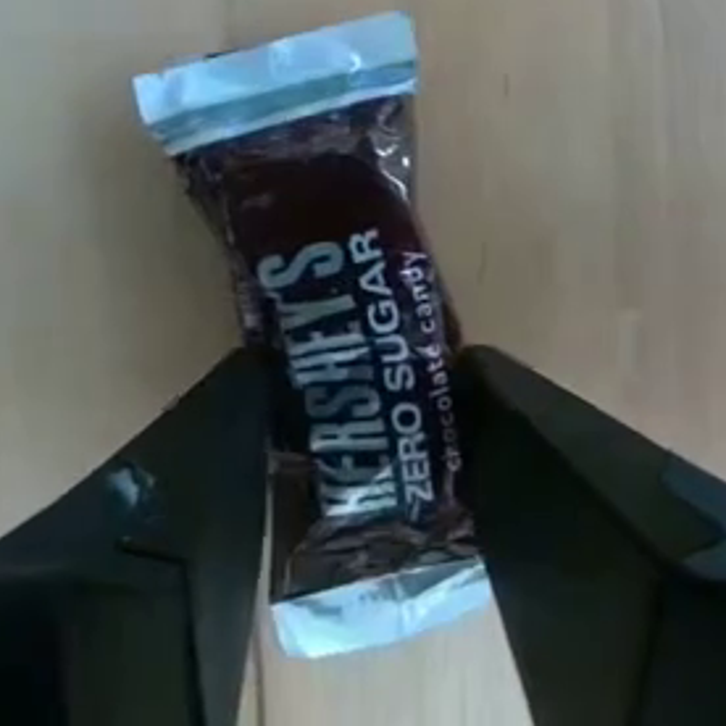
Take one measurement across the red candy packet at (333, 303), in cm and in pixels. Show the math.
Physical size ~ 6.9 cm
Opposite edges: (268, 42), (415, 629)
Apparent size = sqrt((415 - 268)**2 + (629 - 42)**2) = 605 px
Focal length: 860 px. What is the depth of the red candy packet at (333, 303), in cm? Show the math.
Depth = focal length * physical size / apparent size = 860 * 6.9 / 605 = 9.8 cm
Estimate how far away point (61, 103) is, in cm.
10.6
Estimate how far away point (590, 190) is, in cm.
10.7
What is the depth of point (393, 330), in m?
0.09
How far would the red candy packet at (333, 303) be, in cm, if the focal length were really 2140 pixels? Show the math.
Depth = focal length * physical size / apparent size = 2140 * 6.9 / 605 = 24.4 cm
